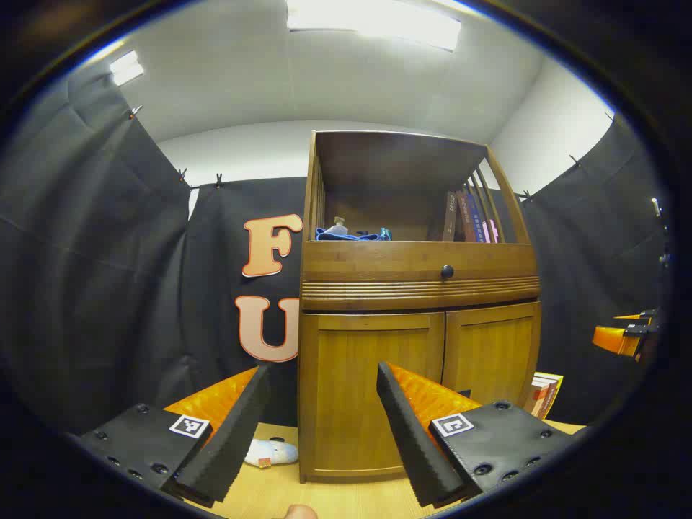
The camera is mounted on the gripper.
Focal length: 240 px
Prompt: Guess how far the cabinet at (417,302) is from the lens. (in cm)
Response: Approximately 40.2 cm.

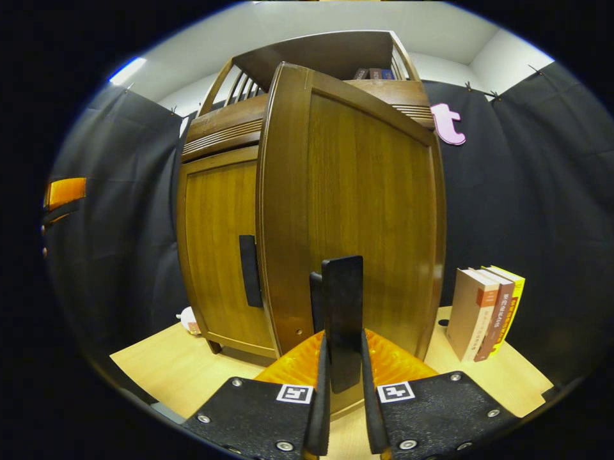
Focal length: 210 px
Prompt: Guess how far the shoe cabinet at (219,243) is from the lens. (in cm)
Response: Approximately 41.1 cm.

